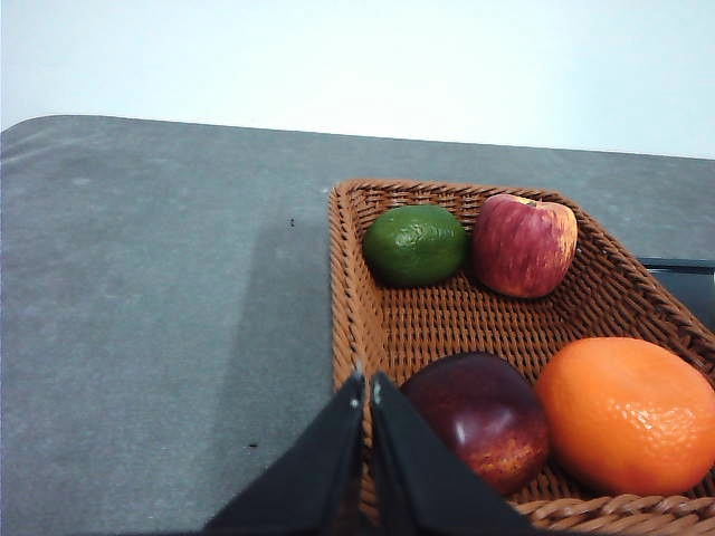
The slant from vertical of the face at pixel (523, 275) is 1°.
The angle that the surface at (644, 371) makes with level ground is 6°.
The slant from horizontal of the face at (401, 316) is 1°.
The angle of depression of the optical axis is 31°.
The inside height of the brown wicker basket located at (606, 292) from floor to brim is 5 centimetres.
